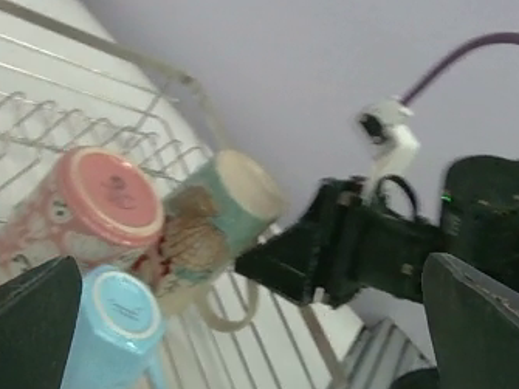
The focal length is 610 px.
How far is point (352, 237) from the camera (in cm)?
44.8
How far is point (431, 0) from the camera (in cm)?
77.0
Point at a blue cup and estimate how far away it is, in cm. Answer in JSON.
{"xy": [121, 327], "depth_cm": 34.3}
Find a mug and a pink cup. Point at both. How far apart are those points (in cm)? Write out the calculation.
Mug: at (228, 200), depth ≈ 48.0 cm
Pink cup: at (93, 211), depth ≈ 38.0 cm
Difference across the image ≈ 8.2 cm
Depth difference = 48.0 − 38.0 = 10.0 cm
Straight-line distance = √(difference across the image² + depth difference²) = √(8.2² + 10.0²) = 12.9 cm
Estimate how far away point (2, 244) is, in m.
0.41
